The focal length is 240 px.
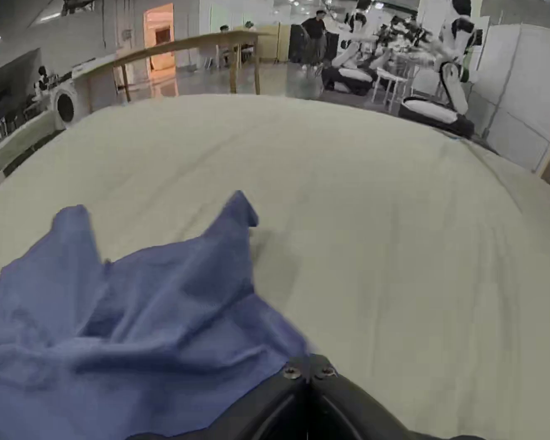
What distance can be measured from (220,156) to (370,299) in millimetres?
300

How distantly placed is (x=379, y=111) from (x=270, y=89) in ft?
5.56

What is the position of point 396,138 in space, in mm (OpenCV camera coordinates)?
(265, -193, 469)

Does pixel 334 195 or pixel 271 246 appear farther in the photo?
pixel 334 195

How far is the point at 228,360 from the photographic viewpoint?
0.13 metres

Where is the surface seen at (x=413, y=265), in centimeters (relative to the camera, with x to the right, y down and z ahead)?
(13.0, 4.1, 19.4)

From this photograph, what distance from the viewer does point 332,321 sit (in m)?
0.16

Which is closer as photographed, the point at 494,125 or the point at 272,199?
the point at 272,199

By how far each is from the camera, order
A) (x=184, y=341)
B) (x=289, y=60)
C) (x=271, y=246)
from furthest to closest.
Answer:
(x=289, y=60) → (x=271, y=246) → (x=184, y=341)

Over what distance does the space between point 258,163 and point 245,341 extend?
25.4cm

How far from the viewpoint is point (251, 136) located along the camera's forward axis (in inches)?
16.85

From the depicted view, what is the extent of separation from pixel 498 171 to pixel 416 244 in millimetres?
502

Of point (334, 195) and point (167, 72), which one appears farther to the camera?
point (167, 72)

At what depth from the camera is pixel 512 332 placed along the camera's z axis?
0.13 meters

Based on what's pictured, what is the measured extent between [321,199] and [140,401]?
0.843ft

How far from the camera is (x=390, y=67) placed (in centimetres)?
338.2

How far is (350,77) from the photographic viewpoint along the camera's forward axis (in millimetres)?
2777

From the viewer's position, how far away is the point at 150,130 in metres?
0.51

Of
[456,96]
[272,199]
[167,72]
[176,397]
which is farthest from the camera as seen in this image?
[167,72]

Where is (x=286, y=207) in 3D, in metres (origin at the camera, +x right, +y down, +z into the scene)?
(0.012, -0.013, 0.258)

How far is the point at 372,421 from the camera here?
0.05 m

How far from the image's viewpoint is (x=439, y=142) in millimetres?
500

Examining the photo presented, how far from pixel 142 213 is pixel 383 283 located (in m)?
0.27
